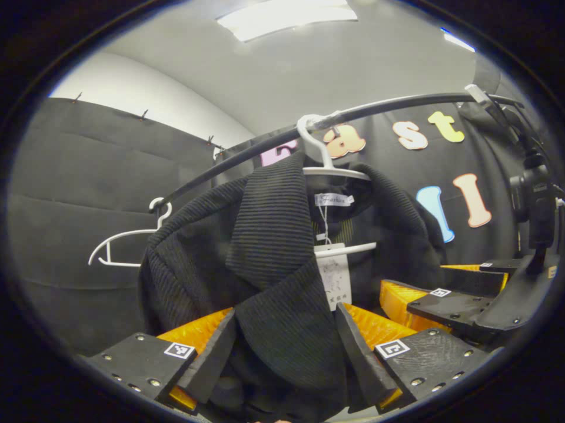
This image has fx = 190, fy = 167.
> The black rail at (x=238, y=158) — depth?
29.7 cm.
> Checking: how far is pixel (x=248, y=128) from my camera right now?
247.6 cm.
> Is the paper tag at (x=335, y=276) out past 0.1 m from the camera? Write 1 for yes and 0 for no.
1
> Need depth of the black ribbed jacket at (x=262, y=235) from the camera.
13.9 cm.
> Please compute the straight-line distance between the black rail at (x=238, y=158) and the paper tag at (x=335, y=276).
24.8 cm.
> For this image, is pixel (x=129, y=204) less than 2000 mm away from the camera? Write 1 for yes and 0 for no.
1
